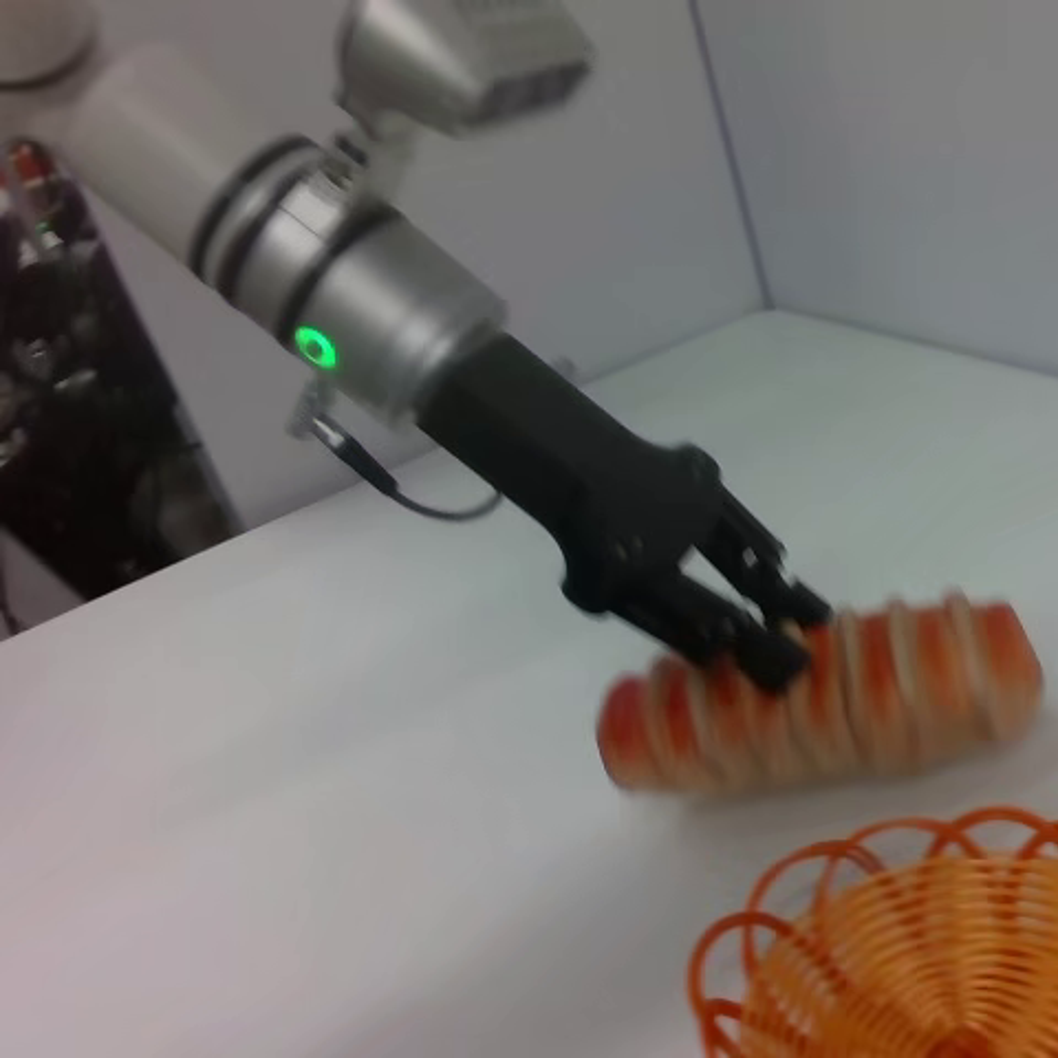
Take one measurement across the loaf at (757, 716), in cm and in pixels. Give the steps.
Actual size ≈ 14.5 cm
Opposite edges: (601, 748), (1037, 661)
Size in pixels = √((1037 - 601)² + (748 - 661)²) = 445 px
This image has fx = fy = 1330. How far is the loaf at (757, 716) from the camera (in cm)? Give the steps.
Depth = focal length · actual size / size in pixels = 1330 · 14.5 / 445 = 43.3 cm
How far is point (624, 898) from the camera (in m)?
0.439
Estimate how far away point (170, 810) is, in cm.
58.1
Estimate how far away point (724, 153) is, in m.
0.963
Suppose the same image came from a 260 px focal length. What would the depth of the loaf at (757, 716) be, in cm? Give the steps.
Depth = focal length · actual size / size in pixels = 260 · 14.5 / 445 = 8.5 cm
